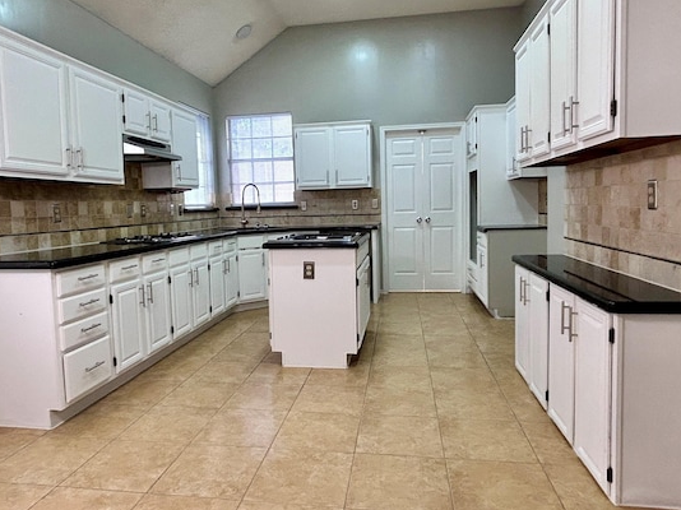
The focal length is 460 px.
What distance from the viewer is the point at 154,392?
304 centimetres

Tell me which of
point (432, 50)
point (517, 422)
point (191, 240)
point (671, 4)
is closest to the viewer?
point (671, 4)

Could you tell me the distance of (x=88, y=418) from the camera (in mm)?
2654

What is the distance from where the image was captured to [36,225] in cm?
307

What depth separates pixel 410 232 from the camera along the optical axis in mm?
6144

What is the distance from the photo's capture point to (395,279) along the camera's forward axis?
6.21m

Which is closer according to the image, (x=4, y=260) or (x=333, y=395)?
(x=4, y=260)

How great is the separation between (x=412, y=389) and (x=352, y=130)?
11.7 ft

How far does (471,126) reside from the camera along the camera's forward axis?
17.9 ft

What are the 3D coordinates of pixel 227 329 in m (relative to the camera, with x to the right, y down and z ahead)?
(-1.12, 0.73, 4.58)

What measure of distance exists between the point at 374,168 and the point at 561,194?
312 centimetres

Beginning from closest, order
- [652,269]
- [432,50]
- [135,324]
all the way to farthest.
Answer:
[652,269] < [135,324] < [432,50]

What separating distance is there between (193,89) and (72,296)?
3.79 m

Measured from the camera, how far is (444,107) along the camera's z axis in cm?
589

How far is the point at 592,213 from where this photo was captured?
2.74m

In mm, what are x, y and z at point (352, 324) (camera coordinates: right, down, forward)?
(84, 503, 3402)

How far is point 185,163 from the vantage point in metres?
4.75

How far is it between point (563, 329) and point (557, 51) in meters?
1.40

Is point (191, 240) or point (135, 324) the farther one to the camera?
point (191, 240)

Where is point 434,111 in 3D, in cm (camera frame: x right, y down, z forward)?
(119, -183, 591)

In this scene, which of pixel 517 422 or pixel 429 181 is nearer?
pixel 517 422

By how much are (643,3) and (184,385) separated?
3.17 m

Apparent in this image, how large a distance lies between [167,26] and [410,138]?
3.12 m
